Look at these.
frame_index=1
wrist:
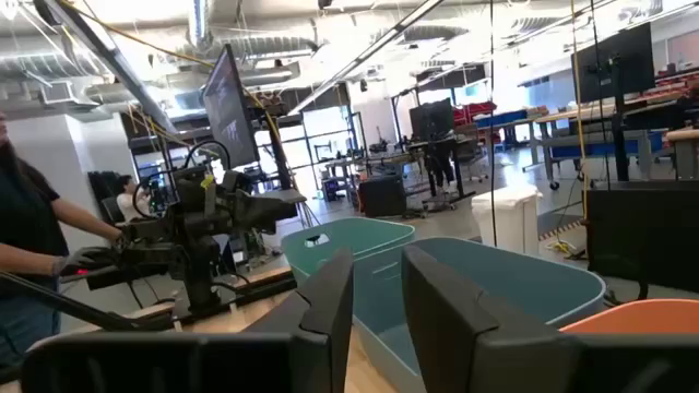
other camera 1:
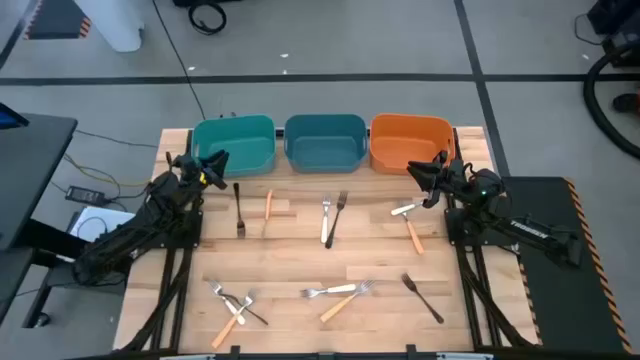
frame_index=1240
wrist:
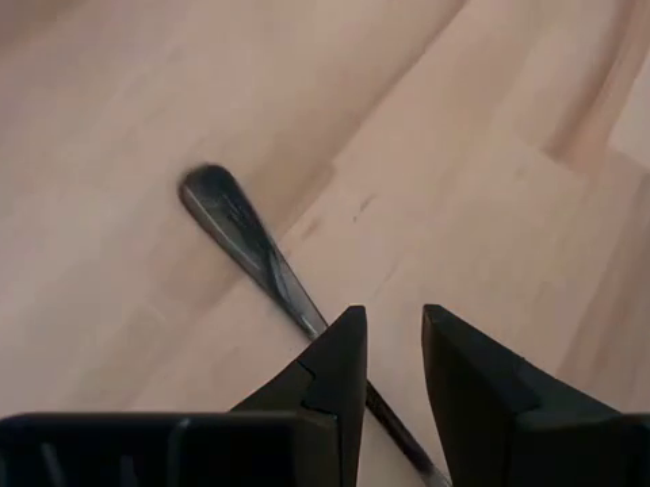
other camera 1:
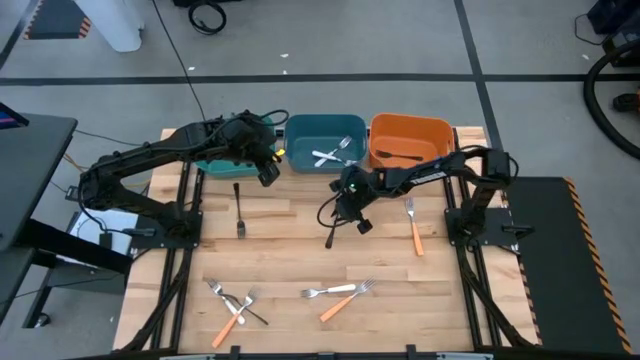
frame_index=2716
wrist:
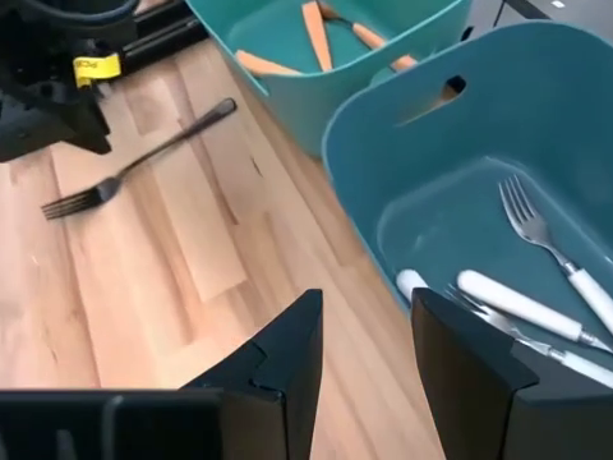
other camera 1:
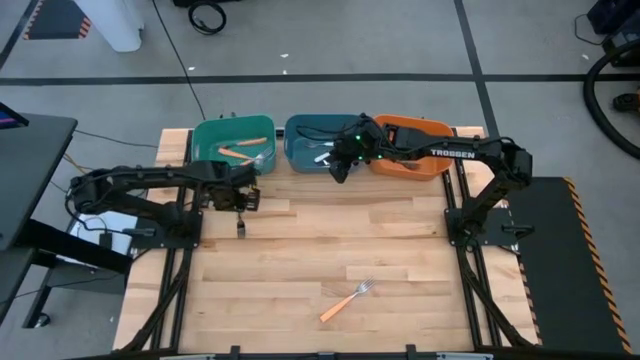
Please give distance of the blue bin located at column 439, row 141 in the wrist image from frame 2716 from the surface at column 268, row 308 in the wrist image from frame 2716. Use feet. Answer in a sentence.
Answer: Going straight from the blue bin located at column 439, row 141 in the wrist image from frame 2716 to the surface at column 268, row 308 in the wrist image from frame 2716 covers 0.6 ft.
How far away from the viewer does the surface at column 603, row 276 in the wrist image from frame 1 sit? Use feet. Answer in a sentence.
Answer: Looking through the camera, the surface at column 603, row 276 in the wrist image from frame 1 is about 7.1 ft away.
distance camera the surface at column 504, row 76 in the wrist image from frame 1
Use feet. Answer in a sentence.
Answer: Relative to the camera, the surface at column 504, row 76 in the wrist image from frame 1 sits at a depth of 17.9 ft.
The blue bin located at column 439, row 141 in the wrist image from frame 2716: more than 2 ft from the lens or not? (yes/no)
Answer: No
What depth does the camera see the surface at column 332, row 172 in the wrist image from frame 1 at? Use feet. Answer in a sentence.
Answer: The surface at column 332, row 172 in the wrist image from frame 1 appears at a camera distance of 19.0 ft.
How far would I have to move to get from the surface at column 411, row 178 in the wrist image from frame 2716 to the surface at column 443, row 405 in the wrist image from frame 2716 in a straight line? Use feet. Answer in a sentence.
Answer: The surface at column 443, row 405 in the wrist image from frame 2716 lies at a distance from the surface at column 411, row 178 in the wrist image from frame 2716 of about 0.9 ft.
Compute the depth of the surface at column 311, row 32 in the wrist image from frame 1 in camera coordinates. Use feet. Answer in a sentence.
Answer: The surface at column 311, row 32 in the wrist image from frame 1 lies at roughly 13.7 ft from the camera.
